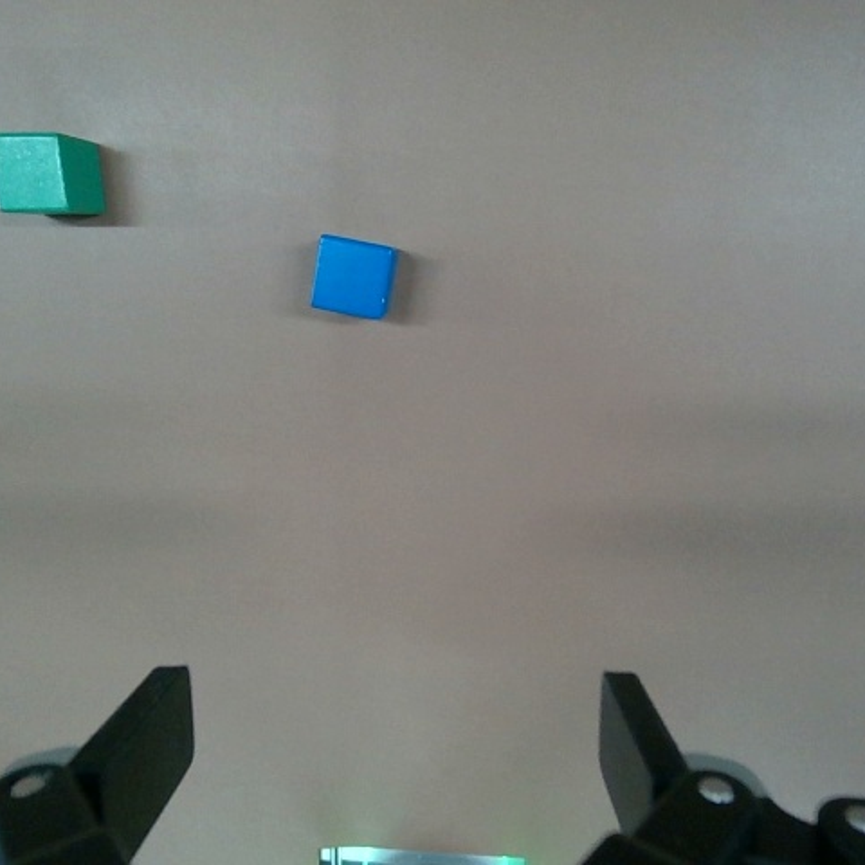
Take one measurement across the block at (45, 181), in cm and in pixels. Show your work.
True span ≈ 5.1 cm
Endpoints: (45, 132), (45, 213)
Span in the image = 213 - 132 = 81 px
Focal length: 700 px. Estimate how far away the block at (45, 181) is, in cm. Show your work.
Distance from the camera = focal length × true span / span in the image = 700 × 5.1 / 81 = 44.1 cm
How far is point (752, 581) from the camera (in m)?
0.57
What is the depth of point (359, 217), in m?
0.50
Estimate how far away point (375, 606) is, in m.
0.58
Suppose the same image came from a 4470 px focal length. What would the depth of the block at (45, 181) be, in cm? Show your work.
Distance from the camera = focal length × true span / span in the image = 4470 × 5.1 / 81 = 281.4 cm
